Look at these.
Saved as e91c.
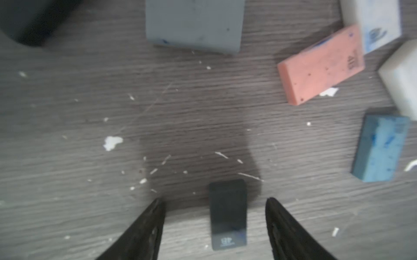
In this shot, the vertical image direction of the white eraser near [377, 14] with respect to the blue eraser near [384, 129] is up.
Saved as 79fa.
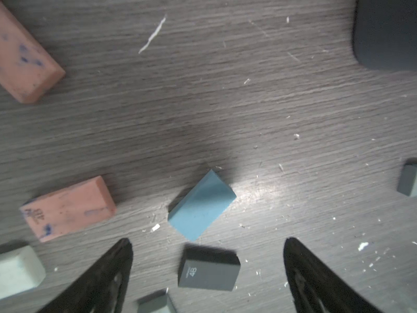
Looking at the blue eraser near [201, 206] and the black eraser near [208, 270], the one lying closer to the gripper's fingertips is the blue eraser.
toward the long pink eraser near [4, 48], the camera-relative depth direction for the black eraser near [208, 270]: closer
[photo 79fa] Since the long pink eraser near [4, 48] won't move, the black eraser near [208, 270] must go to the left in the image to meet it.
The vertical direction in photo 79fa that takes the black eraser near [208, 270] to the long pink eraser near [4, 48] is up.
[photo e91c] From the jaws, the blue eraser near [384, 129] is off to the right as seen in the photo.
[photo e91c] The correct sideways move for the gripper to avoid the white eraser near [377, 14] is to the left.
